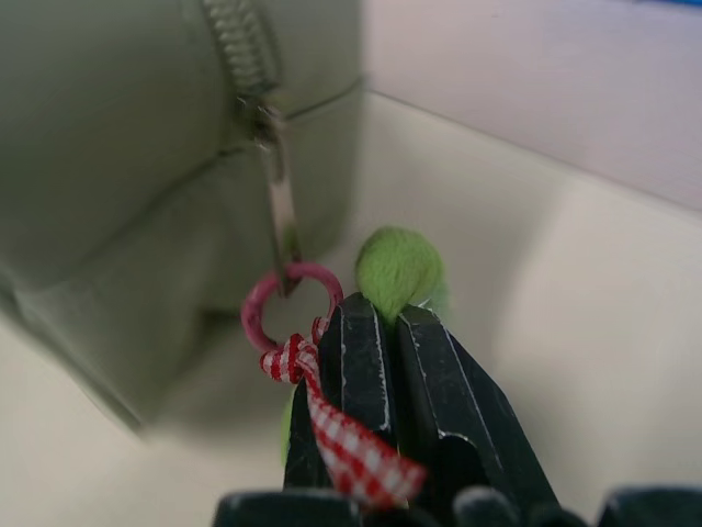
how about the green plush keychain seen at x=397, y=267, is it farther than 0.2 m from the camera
no
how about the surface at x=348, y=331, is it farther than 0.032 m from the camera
yes
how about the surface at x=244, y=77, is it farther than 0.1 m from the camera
no
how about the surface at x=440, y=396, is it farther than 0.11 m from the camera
no
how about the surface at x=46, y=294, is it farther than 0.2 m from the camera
no
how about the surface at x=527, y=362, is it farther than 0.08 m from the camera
yes
